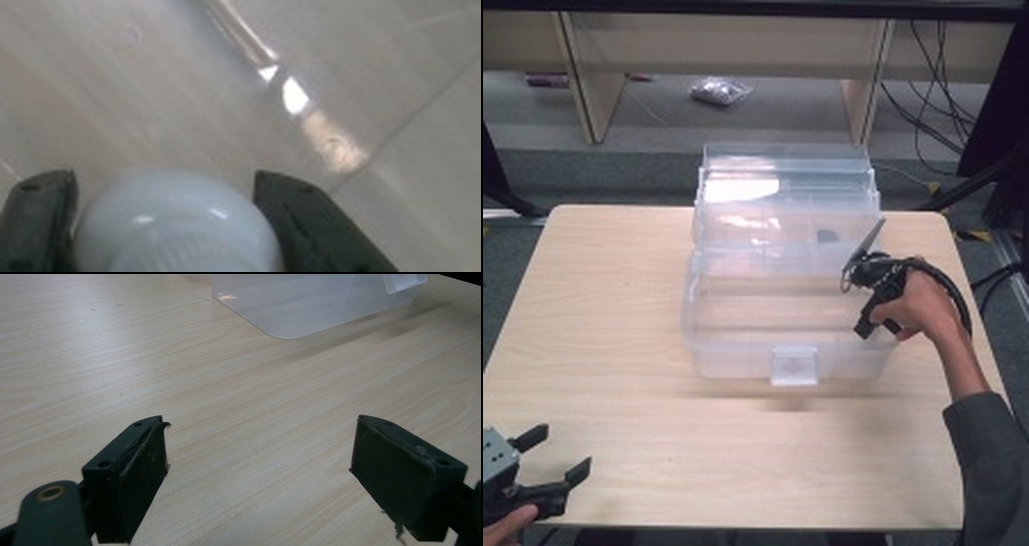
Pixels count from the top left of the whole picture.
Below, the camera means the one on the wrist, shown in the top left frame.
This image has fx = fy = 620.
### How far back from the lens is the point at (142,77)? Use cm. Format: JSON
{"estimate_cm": 17.3}

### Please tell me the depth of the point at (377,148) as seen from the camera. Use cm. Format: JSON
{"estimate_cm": 18.9}

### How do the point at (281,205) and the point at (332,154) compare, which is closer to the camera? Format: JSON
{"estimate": "point at (281,205)"}

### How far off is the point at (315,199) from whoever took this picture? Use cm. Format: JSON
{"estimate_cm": 10.1}

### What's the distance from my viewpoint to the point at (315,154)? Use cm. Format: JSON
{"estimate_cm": 18.5}

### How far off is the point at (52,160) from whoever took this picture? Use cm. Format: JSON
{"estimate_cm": 16.9}

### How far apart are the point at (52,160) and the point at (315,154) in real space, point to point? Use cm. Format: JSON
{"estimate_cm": 7.5}

